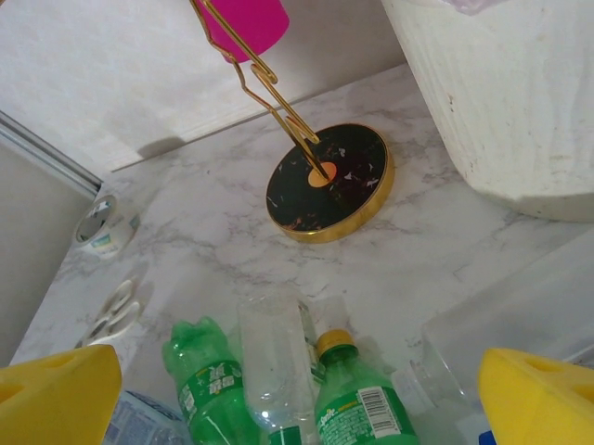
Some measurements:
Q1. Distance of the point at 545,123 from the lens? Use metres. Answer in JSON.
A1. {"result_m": 0.199}

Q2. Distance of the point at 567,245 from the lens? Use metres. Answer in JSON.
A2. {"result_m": 0.221}

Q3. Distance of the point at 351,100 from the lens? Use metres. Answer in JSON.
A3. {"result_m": 0.490}

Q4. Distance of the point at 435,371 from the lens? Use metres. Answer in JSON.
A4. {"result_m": 0.228}

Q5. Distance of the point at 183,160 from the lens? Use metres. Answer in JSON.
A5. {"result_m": 0.645}

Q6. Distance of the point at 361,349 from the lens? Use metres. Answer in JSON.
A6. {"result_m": 0.307}

